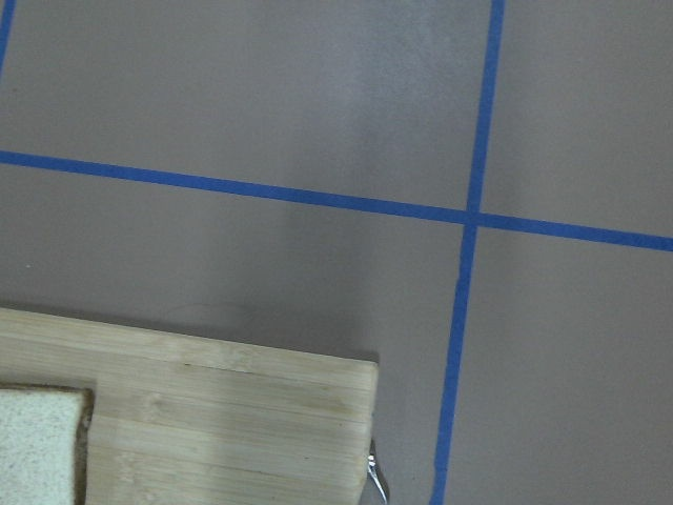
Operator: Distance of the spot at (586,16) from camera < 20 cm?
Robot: No
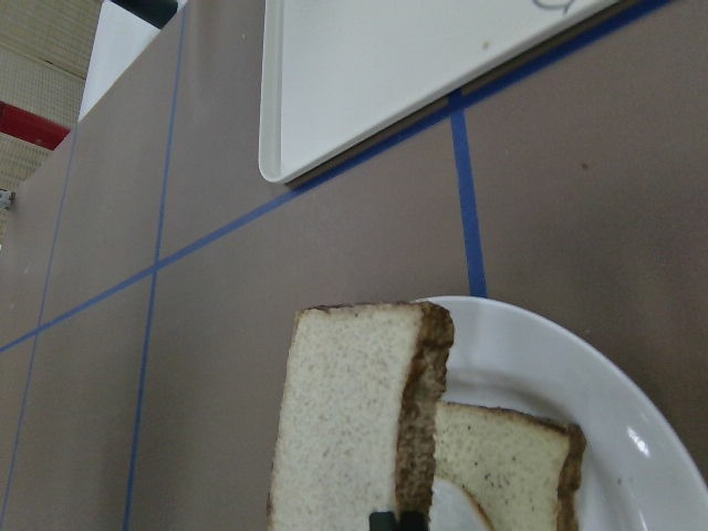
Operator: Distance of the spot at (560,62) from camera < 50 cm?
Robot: Yes
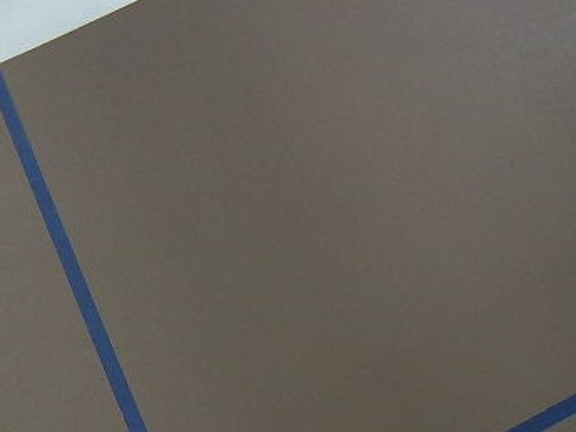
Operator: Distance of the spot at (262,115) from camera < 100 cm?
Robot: Yes
